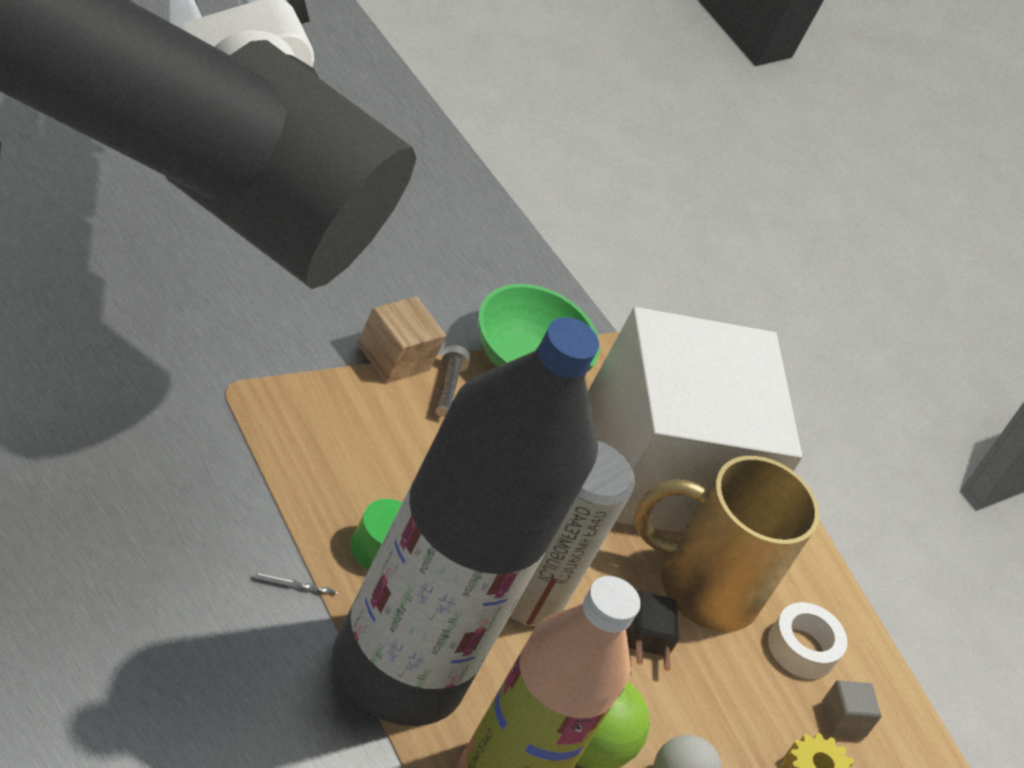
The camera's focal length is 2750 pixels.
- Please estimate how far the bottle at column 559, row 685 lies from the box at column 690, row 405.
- 31 cm
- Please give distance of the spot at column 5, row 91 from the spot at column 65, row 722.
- 37 cm
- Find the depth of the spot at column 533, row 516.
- 155 cm
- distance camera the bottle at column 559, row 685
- 157 cm
